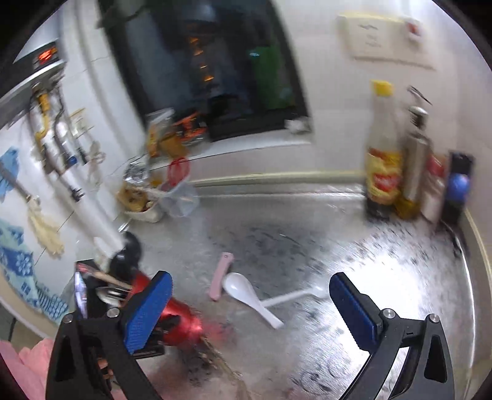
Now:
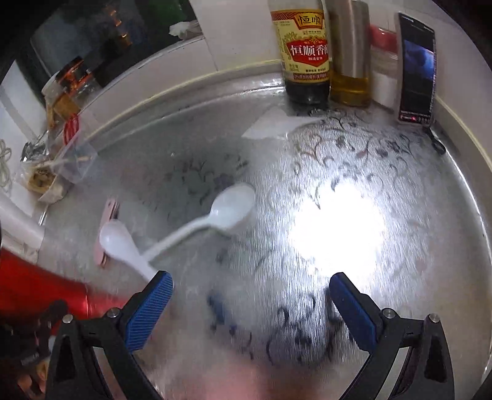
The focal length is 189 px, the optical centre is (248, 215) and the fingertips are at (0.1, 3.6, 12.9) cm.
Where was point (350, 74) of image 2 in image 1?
[409, 197]
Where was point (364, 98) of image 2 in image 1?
[415, 213]
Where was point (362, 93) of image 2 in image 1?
[414, 208]
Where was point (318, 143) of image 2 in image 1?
[378, 251]
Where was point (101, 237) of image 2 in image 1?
[227, 283]
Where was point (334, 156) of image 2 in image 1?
[385, 262]
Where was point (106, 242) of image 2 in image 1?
[232, 288]
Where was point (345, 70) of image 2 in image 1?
[406, 193]
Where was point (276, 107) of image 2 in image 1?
[355, 213]
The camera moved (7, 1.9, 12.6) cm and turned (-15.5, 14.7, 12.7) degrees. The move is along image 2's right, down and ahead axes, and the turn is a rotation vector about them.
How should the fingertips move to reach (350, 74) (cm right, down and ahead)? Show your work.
Same point in image 1: (409, 197)
Lens distortion: too large to triangulate
Depth ≈ 17.0 cm
Right of the camera ≈ 13.6 cm
Down from the camera ≈ -18.9 cm
From the fingertips = (right, down, depth) - fingertips = (13.6, -18.9, 17.0) - (0.1, 3.6, 12.9) = (13.5, -22.5, 4.1) cm
Between the fingers? no
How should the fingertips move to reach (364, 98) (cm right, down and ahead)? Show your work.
Same point in image 1: (415, 213)
Lens distortion: too large to triangulate
Depth ≈ 19.2 cm
Right of the camera ≈ 16.6 cm
Down from the camera ≈ -16.7 cm
From the fingertips = (right, down, depth) - fingertips = (16.6, -16.7, 19.2) - (0.1, 3.6, 12.9) = (16.5, -20.3, 6.3) cm
Between the fingers? no
